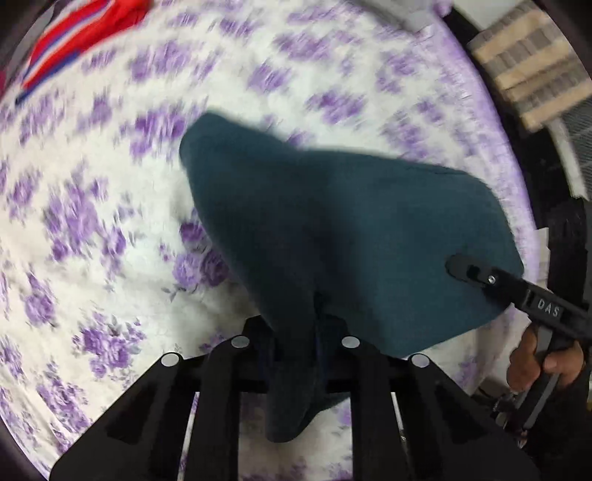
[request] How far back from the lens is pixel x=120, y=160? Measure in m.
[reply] Approximately 0.117m.
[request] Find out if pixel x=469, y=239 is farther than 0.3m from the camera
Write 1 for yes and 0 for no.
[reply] 0
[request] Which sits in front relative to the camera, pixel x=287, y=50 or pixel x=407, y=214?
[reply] Pixel x=407, y=214.
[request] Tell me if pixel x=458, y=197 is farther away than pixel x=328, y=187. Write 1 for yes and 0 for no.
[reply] 1
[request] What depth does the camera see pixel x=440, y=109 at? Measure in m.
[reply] Approximately 0.245m.
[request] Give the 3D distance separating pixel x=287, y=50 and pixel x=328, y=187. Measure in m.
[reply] Approximately 0.175m.
